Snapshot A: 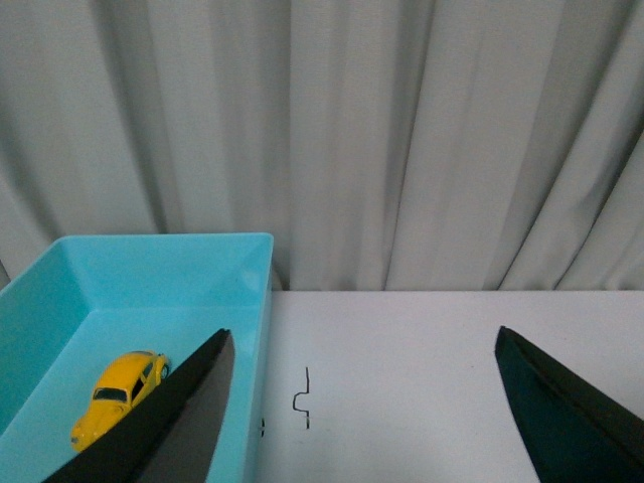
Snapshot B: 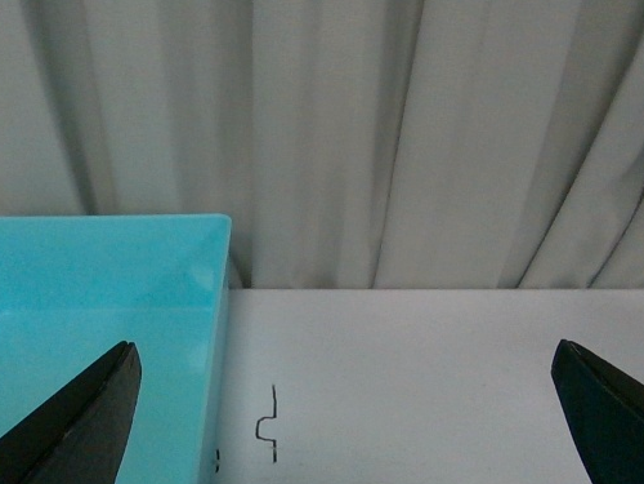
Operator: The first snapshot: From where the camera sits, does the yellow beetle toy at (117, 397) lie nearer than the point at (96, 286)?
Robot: Yes.
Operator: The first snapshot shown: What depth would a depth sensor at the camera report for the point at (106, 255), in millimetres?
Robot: About 455 millimetres.
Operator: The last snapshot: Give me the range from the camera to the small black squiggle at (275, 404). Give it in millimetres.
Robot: About 410 millimetres.
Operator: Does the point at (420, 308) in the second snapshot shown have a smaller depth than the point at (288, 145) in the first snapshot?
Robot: No.
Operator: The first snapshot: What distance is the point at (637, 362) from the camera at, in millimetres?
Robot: About 435 millimetres.
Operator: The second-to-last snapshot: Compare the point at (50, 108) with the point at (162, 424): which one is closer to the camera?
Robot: The point at (162, 424).
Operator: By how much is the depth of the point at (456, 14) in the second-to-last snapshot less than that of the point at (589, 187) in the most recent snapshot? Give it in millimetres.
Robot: 135 millimetres.
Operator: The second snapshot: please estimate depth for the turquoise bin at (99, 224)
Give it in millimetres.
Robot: About 440 millimetres.
